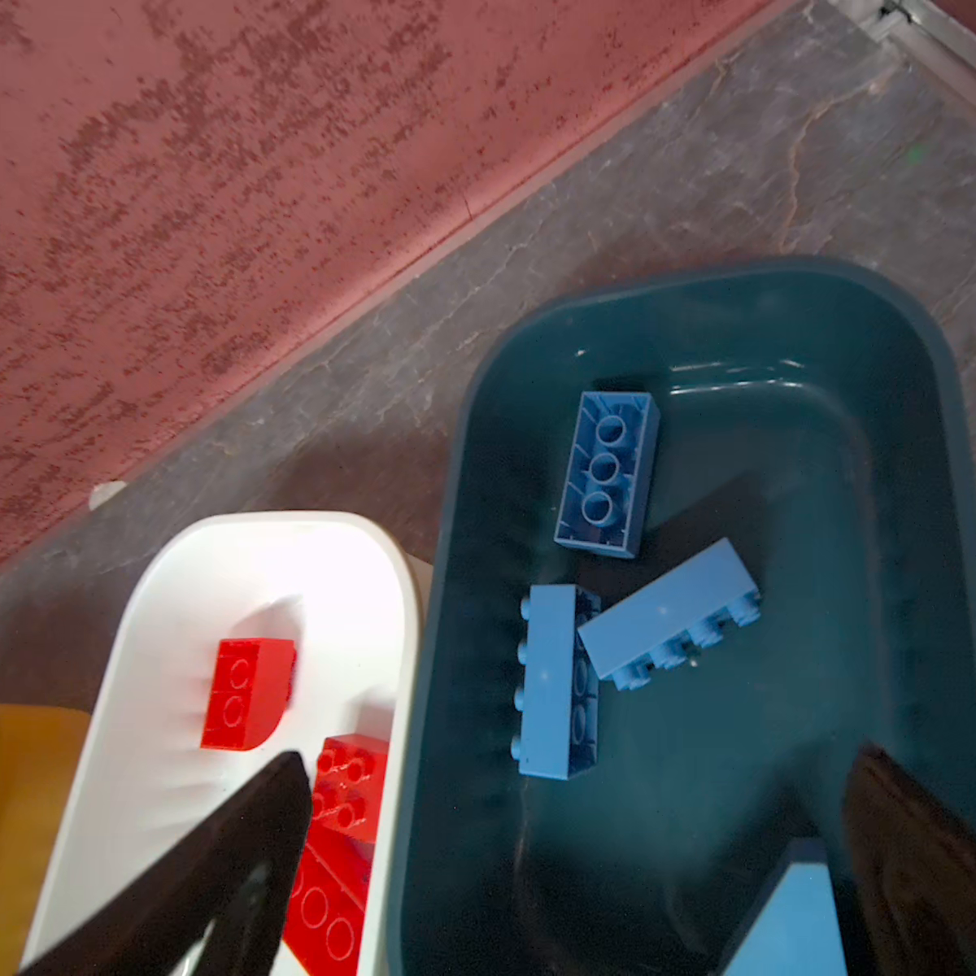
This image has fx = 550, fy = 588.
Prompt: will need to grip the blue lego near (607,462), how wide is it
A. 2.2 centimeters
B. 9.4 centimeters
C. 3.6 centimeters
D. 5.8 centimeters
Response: C

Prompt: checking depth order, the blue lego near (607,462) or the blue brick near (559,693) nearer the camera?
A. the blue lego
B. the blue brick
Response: B

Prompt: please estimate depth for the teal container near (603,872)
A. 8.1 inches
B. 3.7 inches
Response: A

